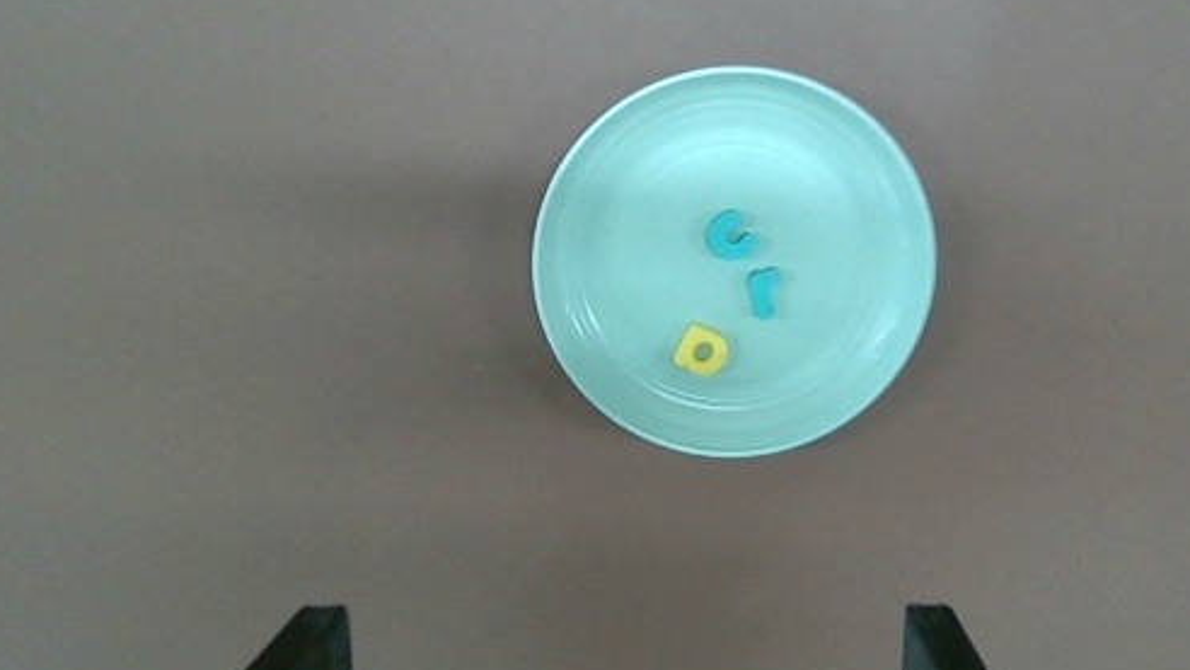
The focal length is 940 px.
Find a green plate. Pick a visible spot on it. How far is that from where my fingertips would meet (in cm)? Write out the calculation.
Where the fingertips would meet: pixel (630, 626), depth ≈ 16.4 cm
Green plate: pixel (738, 260), depth ≈ 47.8 cm
Ahead = object depth − fingertip depth = 47.8 − 16.4 = 31.4 cm
Right of the fingertips ≈ 3.5 cm
Down from the fingertips ≈ -6.8 cm
Straight-line distance = √(ahead² + right² + down²) = √(31.4² + 3.5² + (-6.8)²) = 32.3 cm
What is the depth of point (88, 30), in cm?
44.5
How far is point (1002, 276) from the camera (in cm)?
49.2
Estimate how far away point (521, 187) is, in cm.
47.2
